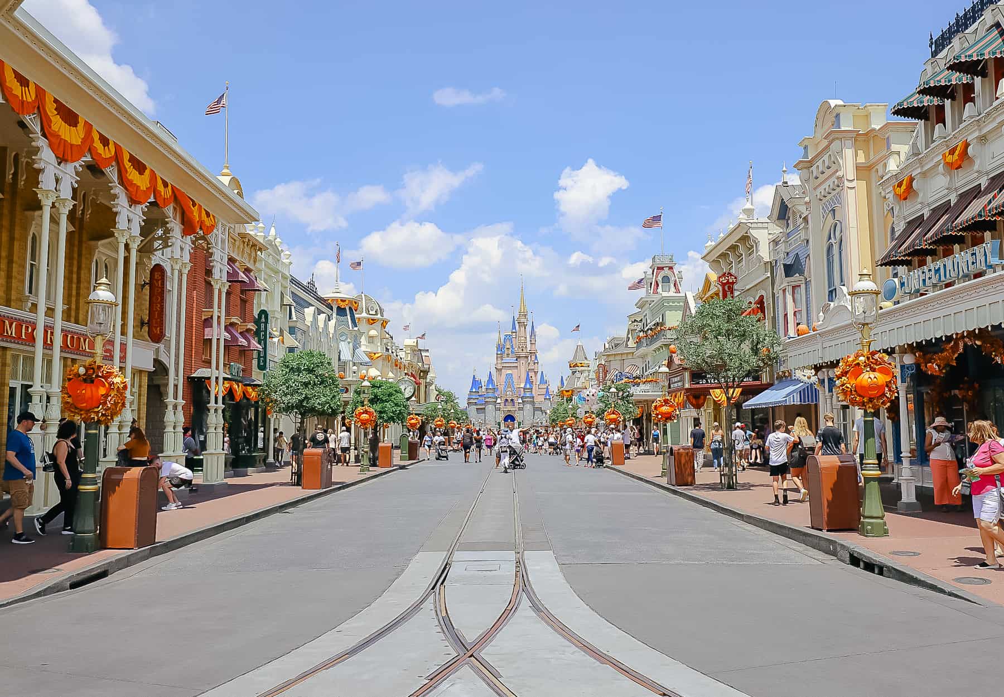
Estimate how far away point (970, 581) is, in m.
8.539
